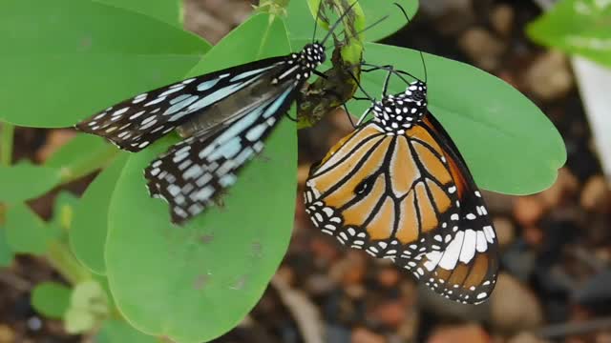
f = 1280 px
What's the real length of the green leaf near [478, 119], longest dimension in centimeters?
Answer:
4.0 cm
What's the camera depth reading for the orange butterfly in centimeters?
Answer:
23.8 cm
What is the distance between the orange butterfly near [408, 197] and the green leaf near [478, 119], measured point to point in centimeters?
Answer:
2.0 cm
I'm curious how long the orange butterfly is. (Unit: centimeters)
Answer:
4.8 cm
